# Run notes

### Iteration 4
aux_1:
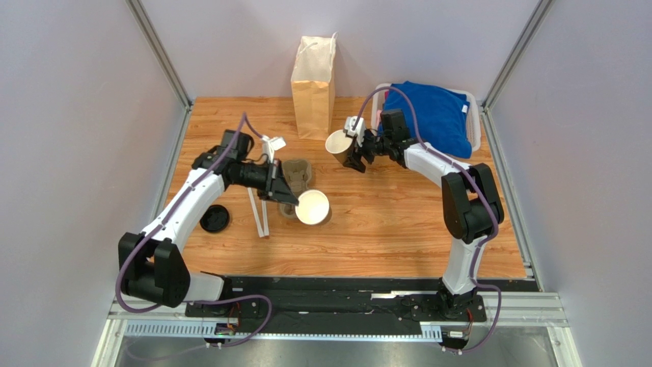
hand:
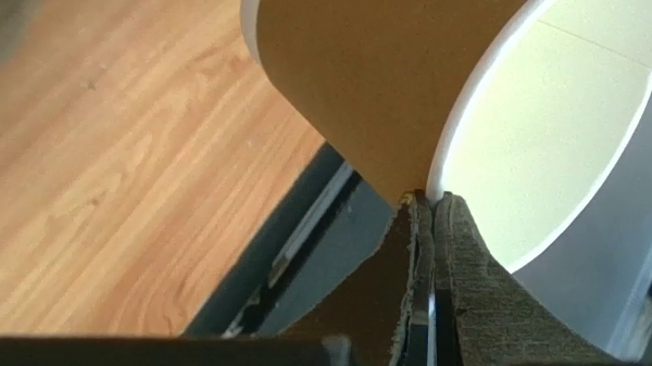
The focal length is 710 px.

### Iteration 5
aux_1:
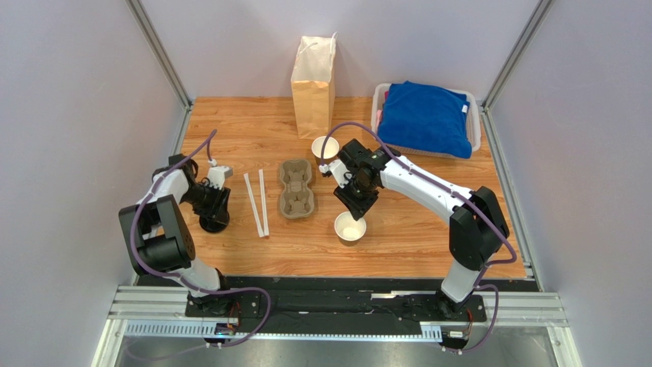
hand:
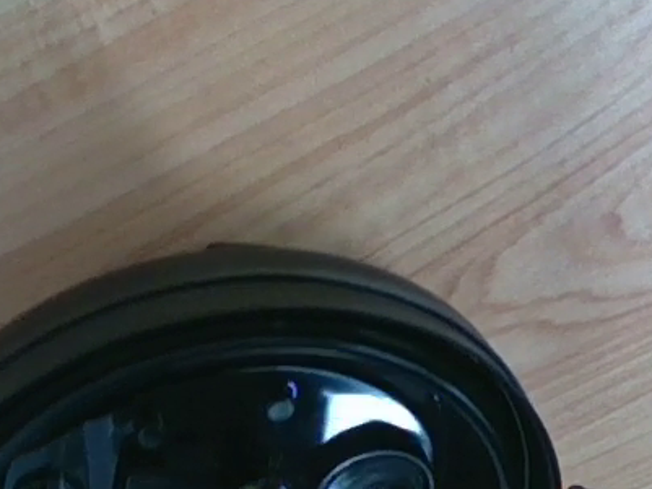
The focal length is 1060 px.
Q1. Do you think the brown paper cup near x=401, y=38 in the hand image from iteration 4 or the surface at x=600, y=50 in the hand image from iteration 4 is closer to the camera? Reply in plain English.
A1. Should be the brown paper cup near x=401, y=38 in the hand image from iteration 4.

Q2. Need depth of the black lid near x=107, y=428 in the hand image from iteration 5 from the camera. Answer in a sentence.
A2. Its depth is about 5.1 inches.


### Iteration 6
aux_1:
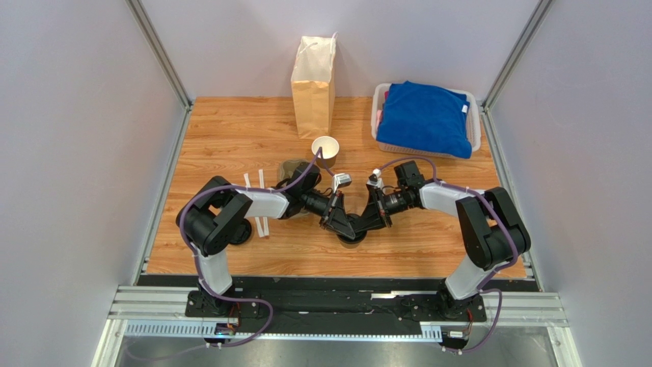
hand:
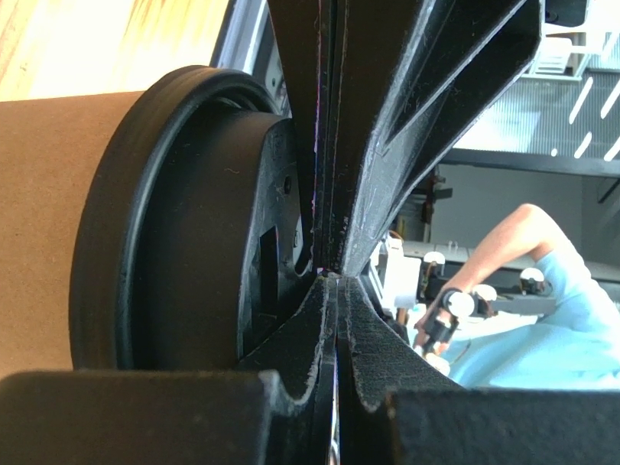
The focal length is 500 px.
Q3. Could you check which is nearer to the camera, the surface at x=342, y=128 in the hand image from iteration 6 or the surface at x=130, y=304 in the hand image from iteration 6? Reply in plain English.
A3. Going with the surface at x=130, y=304 in the hand image from iteration 6.

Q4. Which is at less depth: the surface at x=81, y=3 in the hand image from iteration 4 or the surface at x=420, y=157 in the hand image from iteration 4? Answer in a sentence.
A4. The nearer one is the surface at x=420, y=157 in the hand image from iteration 4.

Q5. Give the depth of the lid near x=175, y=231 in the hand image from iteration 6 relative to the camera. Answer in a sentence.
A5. That's 3.3 inches.

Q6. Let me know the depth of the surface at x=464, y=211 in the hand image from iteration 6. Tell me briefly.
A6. 169.4 inches or so.

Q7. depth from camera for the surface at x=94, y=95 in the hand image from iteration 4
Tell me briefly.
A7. Roughly 11.7 inches from the viewpoint.

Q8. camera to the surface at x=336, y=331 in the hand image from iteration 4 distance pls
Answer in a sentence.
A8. That's 3.2 inches.

